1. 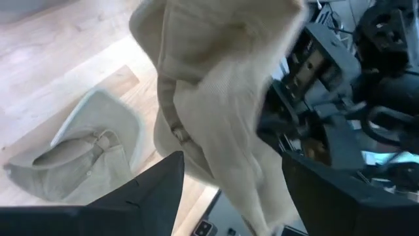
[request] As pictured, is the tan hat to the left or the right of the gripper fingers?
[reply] Left.
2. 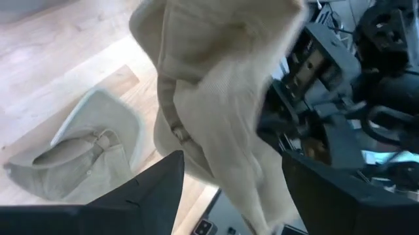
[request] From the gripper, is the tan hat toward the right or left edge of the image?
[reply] Left.
